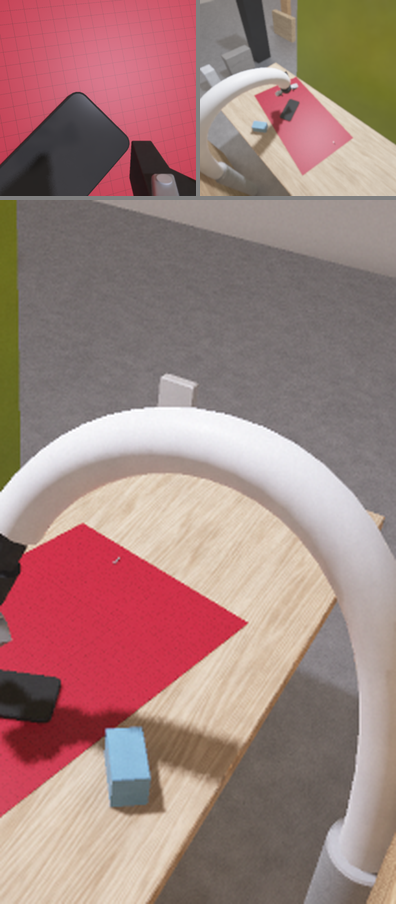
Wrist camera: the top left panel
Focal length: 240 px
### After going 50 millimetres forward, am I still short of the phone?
Yes.

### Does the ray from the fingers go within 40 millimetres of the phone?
No.

